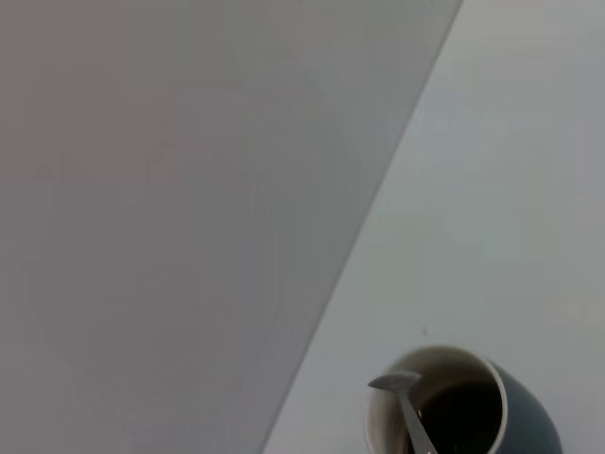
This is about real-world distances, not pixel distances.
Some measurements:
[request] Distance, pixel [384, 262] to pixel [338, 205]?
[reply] 6.6 centimeters
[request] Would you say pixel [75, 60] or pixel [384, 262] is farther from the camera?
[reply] Pixel [384, 262]
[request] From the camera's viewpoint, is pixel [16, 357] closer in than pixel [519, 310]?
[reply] Yep
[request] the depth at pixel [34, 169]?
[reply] 32.1 centimeters
